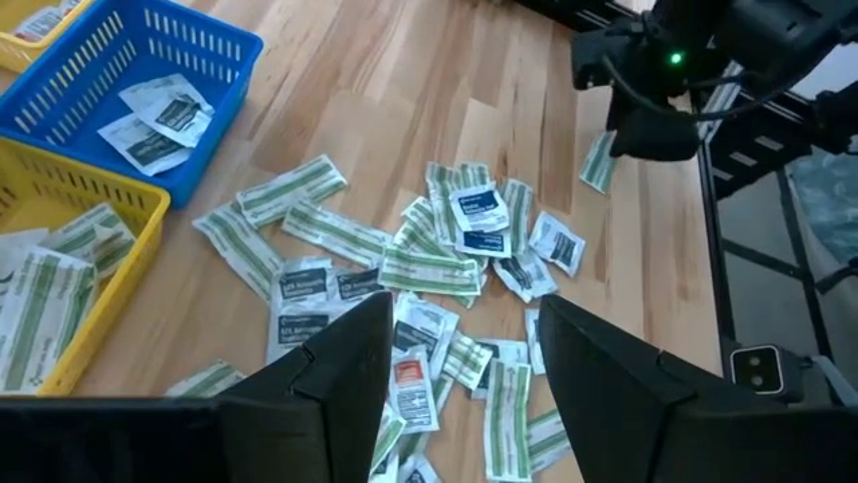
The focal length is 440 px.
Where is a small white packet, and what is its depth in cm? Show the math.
Position in the image: (480, 209)
Edges: (454, 216), (505, 204)
Size in the image = sqrt((505 - 454)^2 + (216 - 204)^2) = 52 px
Real size ≈ 5.1 cm
Distance from the camera = focal length * real size / size in the image = 440 * 5.1 / 52 = 43.2 cm
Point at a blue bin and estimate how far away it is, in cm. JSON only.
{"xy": [138, 40], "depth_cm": 35.0}
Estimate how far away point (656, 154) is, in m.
0.388
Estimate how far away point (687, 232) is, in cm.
49.0
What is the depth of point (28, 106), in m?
0.274
